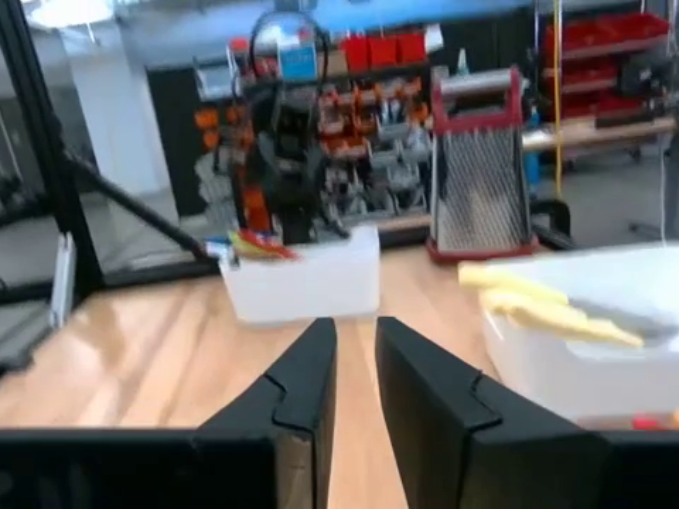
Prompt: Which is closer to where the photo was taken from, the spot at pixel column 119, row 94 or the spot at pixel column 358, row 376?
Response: the spot at pixel column 358, row 376

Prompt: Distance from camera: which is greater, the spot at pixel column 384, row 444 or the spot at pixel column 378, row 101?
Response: the spot at pixel column 378, row 101

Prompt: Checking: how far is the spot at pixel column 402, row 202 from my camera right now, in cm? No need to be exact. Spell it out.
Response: two hundred forty-six centimetres

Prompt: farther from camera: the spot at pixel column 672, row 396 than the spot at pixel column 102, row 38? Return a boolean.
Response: false

